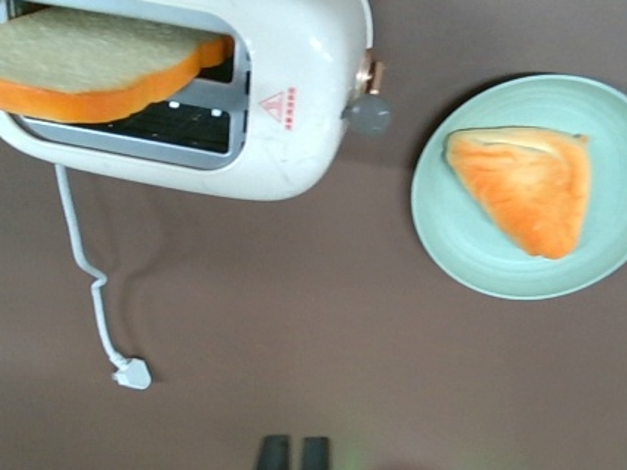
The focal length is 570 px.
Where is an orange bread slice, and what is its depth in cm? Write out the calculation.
Position in the image: (526, 174)
Opposite edges: (463, 186), (588, 196)
Size in pixels = sqrt((588 - 463)^2 + (196 - 186)^2) = 125 px
True size ≈ 10.0 cm
Distance from the camera = focal length * true size / size in pixels = 570 * 10.0 / 125 = 45.6 cm
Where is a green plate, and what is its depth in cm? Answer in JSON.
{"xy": [457, 232], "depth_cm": 50.5}
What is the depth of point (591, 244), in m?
0.494
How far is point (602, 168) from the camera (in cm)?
46.4
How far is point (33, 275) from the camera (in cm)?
60.4
